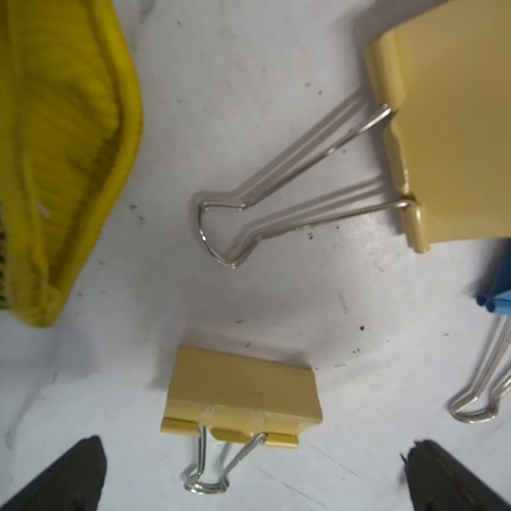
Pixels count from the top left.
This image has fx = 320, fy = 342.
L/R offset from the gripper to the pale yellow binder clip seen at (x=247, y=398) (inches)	left by 0.2
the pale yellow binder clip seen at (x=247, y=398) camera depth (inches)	4.0
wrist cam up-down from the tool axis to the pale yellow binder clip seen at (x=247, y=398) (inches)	up by 0.4
